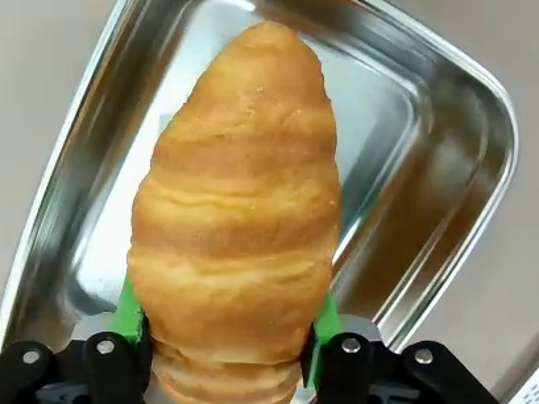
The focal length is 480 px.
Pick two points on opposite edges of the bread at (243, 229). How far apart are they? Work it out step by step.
Real span ≈ 5.0 cm
Edges: (131, 209), (335, 246)
Span in the image = √((335 - 131)² + (246 - 209)²) = 207 px
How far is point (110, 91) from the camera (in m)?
0.144
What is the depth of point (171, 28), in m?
0.168
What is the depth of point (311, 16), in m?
0.165
